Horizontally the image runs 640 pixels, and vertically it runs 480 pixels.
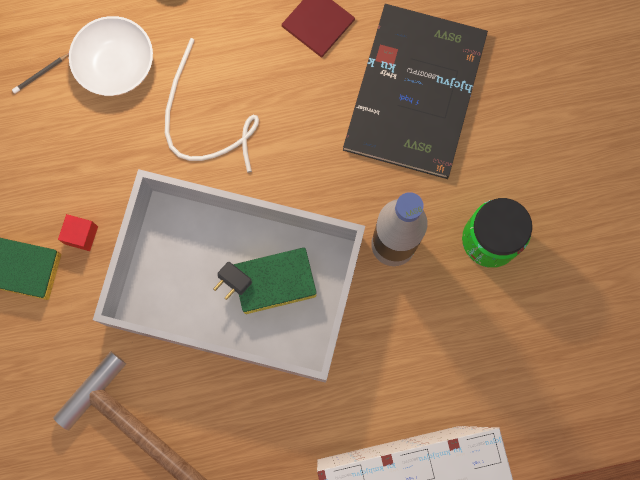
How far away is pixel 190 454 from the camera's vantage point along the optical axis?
1.199m

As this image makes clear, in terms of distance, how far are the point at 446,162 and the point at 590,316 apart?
280mm

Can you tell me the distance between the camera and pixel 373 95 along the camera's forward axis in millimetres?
1275

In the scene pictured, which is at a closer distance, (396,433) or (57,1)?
(396,433)

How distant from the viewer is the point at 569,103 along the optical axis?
128.9 centimetres

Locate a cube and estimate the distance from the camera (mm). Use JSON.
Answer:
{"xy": [78, 232], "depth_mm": 1218}

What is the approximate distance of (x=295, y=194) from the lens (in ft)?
4.148

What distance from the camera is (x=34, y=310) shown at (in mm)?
1234

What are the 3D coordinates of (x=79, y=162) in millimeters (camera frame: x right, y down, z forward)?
(-329, -106, 1273)

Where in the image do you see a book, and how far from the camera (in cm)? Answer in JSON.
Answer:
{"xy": [415, 91], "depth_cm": 127.6}

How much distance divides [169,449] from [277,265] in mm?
271

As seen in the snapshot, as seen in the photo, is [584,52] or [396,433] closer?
[396,433]

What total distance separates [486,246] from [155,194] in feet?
1.470

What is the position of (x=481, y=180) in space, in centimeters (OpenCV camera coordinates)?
(22.0, -8.1, 126.8)

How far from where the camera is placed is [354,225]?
3.870 feet

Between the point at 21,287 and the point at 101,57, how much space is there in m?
0.338

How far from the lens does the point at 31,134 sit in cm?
128.0

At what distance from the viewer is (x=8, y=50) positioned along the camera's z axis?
130.4 cm
